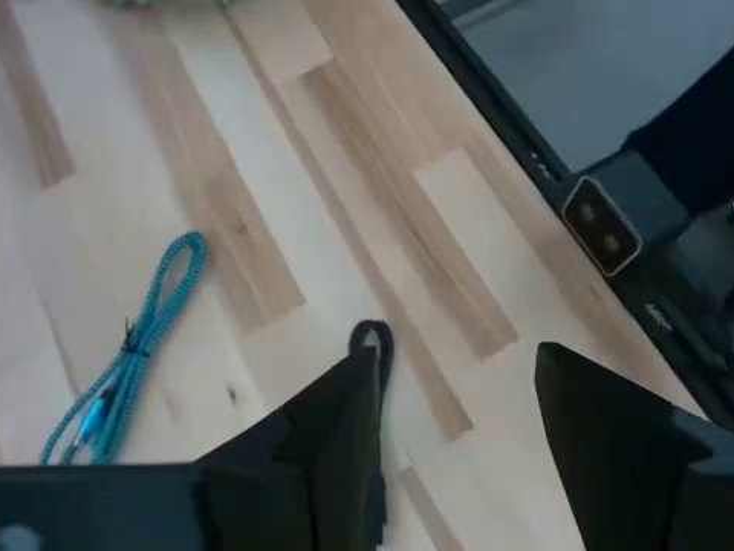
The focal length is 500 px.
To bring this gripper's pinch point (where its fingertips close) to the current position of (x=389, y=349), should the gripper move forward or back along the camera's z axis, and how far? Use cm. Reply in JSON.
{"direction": "forward", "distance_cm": 14.5}

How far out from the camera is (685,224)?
0.197 meters

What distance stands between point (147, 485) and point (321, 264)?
0.800ft

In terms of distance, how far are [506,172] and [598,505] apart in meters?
0.229

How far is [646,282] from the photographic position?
235 mm

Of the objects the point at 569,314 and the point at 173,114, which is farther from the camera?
the point at 173,114

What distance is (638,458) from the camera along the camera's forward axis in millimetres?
63

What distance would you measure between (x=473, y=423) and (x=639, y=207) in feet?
0.411

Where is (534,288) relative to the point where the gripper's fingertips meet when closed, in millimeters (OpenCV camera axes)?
(68, -13, 145)

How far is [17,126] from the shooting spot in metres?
0.349

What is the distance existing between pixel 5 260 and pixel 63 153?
0.075 m

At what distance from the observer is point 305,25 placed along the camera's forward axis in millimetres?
337

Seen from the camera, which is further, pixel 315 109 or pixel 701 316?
pixel 315 109

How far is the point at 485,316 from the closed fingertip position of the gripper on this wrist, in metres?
0.152

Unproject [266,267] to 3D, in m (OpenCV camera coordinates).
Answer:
(-0.055, -0.005, 0.284)

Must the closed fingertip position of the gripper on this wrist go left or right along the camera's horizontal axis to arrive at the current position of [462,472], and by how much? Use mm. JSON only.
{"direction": "right", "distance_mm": 26}

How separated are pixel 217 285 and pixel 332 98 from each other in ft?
0.442

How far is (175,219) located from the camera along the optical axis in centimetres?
30.4

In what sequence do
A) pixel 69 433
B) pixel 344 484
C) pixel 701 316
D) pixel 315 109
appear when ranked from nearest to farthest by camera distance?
pixel 344 484, pixel 701 316, pixel 69 433, pixel 315 109

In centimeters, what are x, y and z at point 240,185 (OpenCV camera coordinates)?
(-7.5, -5.3, 30.4)

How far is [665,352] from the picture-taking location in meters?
0.231

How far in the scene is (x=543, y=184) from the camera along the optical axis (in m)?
0.269

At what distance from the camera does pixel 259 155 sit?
309mm

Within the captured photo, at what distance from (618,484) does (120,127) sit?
353 millimetres

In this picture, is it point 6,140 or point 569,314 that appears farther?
point 6,140

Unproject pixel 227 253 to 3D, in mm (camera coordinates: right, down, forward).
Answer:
(-79, -13, 291)

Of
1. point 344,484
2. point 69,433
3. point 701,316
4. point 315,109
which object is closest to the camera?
point 344,484
